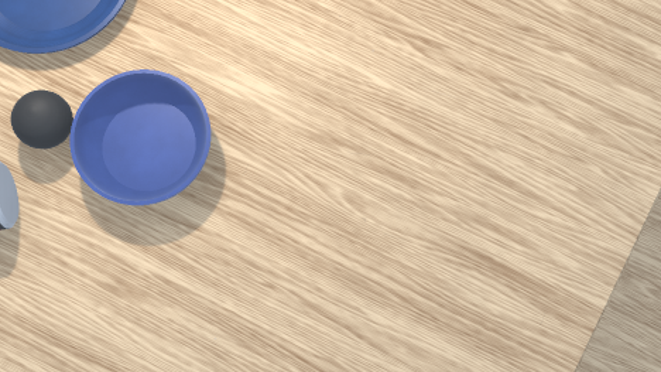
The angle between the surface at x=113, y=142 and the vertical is 90 degrees.
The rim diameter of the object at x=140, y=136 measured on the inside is 12.6 cm.
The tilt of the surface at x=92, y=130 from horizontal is 55 degrees.
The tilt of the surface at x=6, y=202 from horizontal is 90 degrees.
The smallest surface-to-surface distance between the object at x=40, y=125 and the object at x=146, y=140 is 0.5 cm.
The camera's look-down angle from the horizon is 76 degrees.
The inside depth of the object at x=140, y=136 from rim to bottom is 3.3 cm.
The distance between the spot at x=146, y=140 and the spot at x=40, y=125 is 10.0 cm.
